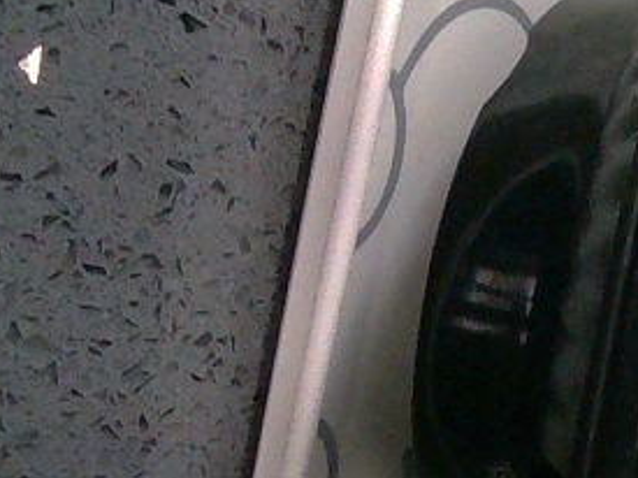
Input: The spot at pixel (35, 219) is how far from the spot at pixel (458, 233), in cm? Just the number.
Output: 6.4
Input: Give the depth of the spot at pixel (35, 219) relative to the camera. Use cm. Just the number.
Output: 10.6
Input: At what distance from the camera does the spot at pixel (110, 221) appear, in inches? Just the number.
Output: 4.5
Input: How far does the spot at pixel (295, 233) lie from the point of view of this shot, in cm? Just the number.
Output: 13.6
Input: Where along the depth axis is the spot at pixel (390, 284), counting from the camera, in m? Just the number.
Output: 0.147
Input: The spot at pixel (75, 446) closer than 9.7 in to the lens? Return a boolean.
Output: True
